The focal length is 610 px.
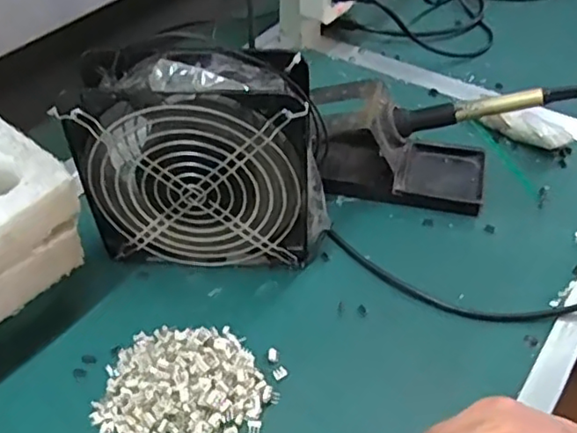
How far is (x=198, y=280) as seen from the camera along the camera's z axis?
44.4 cm

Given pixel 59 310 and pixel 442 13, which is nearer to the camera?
pixel 59 310

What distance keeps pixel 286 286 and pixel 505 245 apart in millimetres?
171

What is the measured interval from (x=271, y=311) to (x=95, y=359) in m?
0.120

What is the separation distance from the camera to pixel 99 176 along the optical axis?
400 mm

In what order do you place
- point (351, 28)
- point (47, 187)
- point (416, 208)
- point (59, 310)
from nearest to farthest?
1. point (47, 187)
2. point (59, 310)
3. point (416, 208)
4. point (351, 28)

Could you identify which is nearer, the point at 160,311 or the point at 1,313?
the point at 1,313

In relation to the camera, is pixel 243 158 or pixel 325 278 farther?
pixel 325 278

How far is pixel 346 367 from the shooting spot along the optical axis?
39.2 centimetres

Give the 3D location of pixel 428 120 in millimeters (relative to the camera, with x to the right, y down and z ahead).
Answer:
(107, -73, 465)

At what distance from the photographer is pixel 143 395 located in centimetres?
36.3

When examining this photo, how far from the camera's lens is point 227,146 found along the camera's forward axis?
0.374 m

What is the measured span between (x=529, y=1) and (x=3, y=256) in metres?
0.689

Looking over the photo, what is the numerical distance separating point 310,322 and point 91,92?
8.03 inches

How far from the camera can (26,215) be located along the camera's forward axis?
33.9cm

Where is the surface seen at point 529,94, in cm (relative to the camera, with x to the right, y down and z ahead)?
(17.2, -8.7, 43.7)

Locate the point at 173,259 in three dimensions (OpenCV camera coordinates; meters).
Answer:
(-0.085, 0.032, 0.451)

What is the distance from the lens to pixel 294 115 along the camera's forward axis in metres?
0.355

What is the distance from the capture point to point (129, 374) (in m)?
0.378

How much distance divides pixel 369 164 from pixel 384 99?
0.224 ft

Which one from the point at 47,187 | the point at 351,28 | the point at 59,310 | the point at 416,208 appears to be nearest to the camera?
the point at 47,187

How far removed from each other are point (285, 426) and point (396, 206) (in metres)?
0.208

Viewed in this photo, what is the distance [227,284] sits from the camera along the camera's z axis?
0.439 metres
